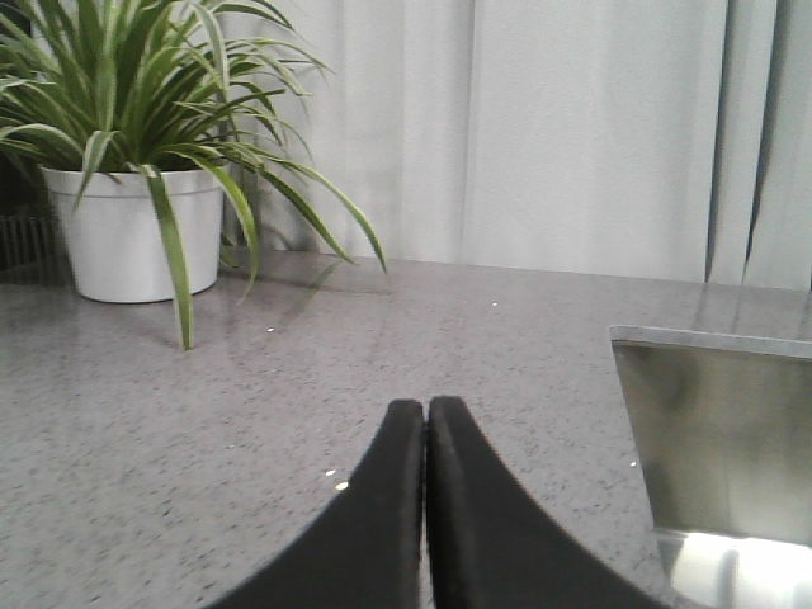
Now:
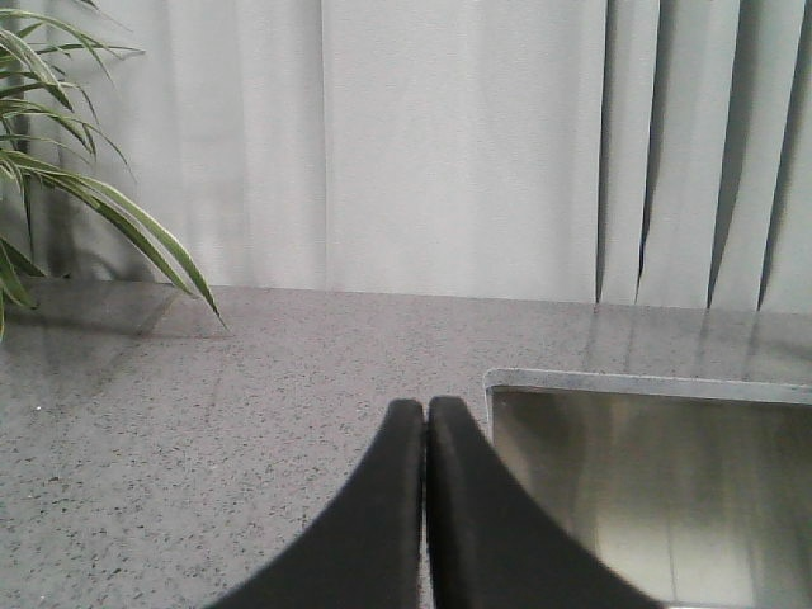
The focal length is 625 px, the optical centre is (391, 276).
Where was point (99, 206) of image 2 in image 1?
[286, 188]
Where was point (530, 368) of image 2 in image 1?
[646, 326]
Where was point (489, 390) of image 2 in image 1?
[610, 342]
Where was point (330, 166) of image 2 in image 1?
[472, 159]
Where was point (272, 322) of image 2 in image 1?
[422, 285]
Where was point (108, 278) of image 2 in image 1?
[283, 248]
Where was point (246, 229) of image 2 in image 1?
[397, 210]
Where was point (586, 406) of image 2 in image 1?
[694, 358]
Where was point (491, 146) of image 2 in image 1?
[614, 142]
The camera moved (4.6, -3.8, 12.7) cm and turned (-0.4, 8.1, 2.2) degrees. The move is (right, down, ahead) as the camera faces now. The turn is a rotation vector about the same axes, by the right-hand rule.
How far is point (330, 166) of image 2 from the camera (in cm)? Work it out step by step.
Match in image 1: (472, 159)
Lens distortion: small
With the camera's turn undone = (472, 159) rotated by (0.4, -8.1, -2.2) degrees = (379, 154)
Disparity in x = 379 - 330 = 49 px
Pixels from centre = 379 - 391 = -12 px
Depth = (focal length · move right - pixels from centre · move ahead) / disparity = (625 · 4.6 - (-12) · 12.7) / 49 = (2875 - (-152.4)) / 49 = 3027.4 / 49 = 61.8 cm
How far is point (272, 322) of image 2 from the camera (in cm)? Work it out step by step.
Match in image 1: (422, 285)
Lens distortion: small
With the camera's turn undone = (422, 285) rotated by (0.4, -8.1, -2.2) degrees = (334, 281)
Disparity in x = 334 - 272 = 62 px
Pixels from centre = 334 - 391 = -57 px
Depth = (focal length · move right - pixels from centre · move ahead) / disparity = (625 · 4.6 - (-57) · 12.7) / 62 = (2875 - (-723.9)) / 62 = 3598.9 / 62 = 58.0 cm
